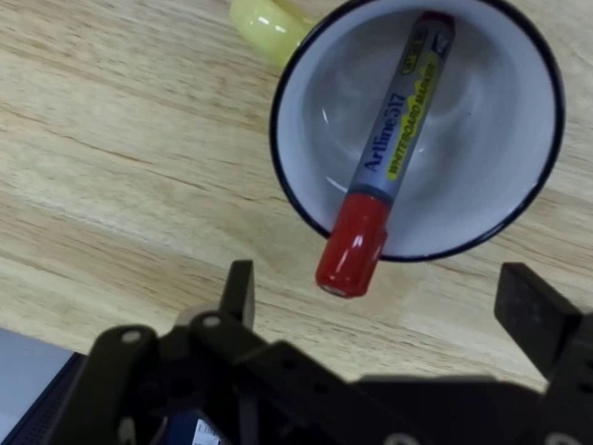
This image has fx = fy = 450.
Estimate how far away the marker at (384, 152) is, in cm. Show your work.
Physical span ≈ 1.8 cm
Endpoints: (365, 145), (409, 162)
Apparent span = sqrt((409 - 365)^2 + (162 - 145)^2) = 47 px
Distance = focal length * physical span / apparent span = 450 * 1.8 / 47 = 17.2 cm
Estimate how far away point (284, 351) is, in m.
0.096
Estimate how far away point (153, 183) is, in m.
0.276
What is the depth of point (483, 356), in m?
0.298
